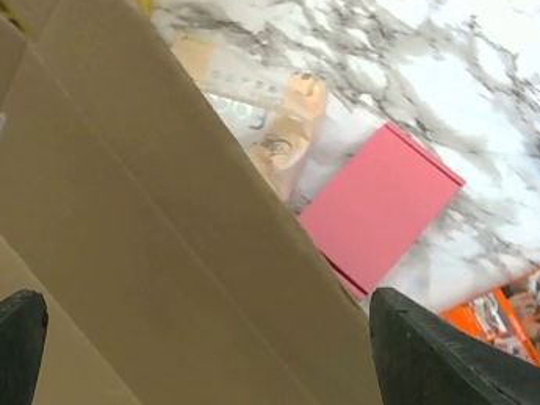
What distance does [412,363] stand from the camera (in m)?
0.114

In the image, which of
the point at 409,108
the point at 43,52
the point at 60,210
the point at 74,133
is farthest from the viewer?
the point at 409,108

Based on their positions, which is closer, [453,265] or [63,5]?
[63,5]

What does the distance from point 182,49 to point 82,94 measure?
0.272 meters

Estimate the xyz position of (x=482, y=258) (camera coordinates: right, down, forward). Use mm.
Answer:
(173, 46, 511)

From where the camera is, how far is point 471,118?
55.0cm

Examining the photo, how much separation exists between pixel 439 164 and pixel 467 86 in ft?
0.317

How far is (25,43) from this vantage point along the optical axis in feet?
0.746

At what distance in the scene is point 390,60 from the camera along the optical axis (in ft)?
1.856

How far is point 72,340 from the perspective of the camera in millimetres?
400

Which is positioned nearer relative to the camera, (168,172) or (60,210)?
(168,172)

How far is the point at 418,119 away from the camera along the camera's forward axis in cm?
54.8

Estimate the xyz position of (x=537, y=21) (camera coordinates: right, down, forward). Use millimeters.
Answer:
(245, -166, 583)

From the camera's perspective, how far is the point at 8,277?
14.99 inches

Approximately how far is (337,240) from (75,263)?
0.225 meters

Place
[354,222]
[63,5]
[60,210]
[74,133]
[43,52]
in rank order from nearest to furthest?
[63,5] → [43,52] → [74,133] → [60,210] → [354,222]

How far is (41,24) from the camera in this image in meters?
0.215

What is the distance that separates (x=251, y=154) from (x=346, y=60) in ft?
0.487

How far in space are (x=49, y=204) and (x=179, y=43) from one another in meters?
0.231

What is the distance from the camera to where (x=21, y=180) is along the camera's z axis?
0.303 metres

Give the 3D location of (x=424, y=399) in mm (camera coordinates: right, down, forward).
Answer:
(27, 34, 107)

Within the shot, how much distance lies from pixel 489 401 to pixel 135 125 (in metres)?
0.166

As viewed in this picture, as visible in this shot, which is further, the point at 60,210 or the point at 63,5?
the point at 60,210
